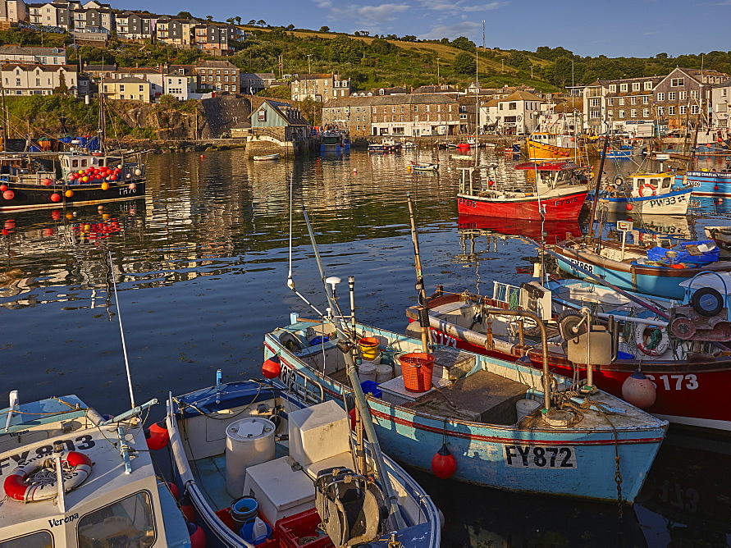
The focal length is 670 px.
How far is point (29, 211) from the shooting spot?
48.1 m

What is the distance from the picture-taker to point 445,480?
12.0m

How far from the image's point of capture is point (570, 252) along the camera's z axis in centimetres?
2418

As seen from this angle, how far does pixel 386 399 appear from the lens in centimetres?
1295

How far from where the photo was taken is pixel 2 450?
971 centimetres

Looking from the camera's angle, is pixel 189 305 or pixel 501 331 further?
pixel 189 305

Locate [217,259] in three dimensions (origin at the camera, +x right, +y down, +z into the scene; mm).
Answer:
(-6879, -666, 30884)

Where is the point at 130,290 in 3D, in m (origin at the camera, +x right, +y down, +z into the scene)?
(-8.98, 0.64, 25.54)

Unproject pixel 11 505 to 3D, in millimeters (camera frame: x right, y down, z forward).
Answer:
(-3682, 2414, 6960)

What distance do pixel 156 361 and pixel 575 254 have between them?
14.7m

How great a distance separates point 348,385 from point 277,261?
1743cm

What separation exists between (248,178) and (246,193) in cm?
1489

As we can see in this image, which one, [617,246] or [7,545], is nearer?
[7,545]

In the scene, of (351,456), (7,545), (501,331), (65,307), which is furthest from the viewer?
(65,307)

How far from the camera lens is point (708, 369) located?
1268cm

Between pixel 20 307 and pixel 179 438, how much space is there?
15793mm

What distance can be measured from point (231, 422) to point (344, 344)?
2.94 metres

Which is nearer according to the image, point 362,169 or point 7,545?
point 7,545

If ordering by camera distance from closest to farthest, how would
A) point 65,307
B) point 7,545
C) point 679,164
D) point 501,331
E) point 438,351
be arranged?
point 7,545 → point 438,351 → point 501,331 → point 65,307 → point 679,164

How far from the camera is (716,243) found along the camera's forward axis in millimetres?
24599

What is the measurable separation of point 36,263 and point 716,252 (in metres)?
28.2

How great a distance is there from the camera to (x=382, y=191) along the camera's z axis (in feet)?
186

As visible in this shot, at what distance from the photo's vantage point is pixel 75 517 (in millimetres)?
6872
